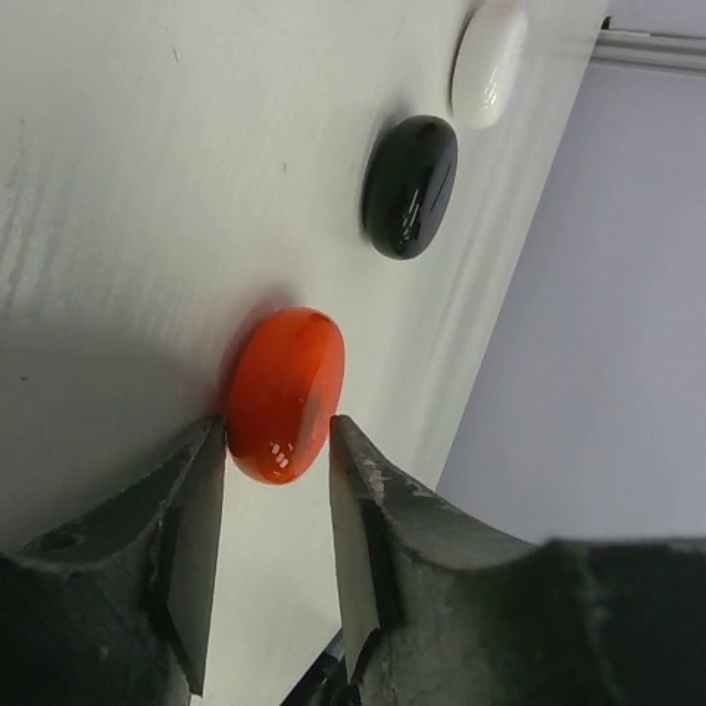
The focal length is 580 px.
Tell me the distance from the camera to the red case at (286, 394). Measure in centimetres. A rough figure will do. Just the number.
14

length the black case at (409, 187) please
Measure in centimetres. A rough figure will do. Just the number.
5

Depth to the black case at (409, 187), please. Measure in centimetres. A rough figure will do. Just the number.
18

